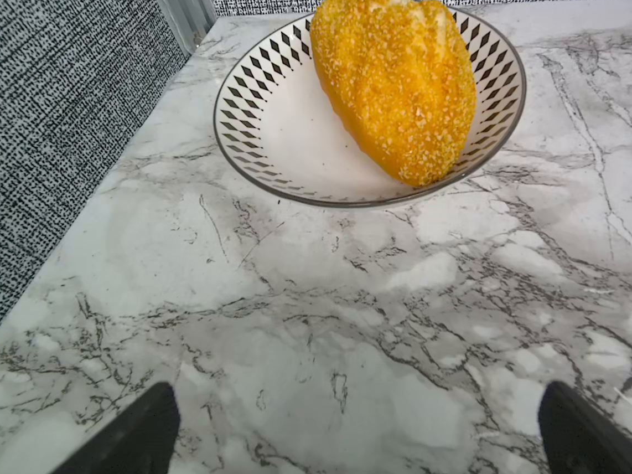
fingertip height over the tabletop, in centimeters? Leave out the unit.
7.9
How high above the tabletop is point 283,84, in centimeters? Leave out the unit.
1.6
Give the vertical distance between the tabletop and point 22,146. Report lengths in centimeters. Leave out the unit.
1.6
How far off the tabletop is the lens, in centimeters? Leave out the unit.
18.3
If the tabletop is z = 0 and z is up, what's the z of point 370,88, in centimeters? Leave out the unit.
6.1
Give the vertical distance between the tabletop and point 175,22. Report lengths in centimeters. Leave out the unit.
0.0
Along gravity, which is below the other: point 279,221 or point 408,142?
point 279,221
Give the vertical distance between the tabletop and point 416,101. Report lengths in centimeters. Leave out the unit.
5.8
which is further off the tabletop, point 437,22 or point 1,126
point 437,22
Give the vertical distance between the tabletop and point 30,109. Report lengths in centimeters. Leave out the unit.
2.9
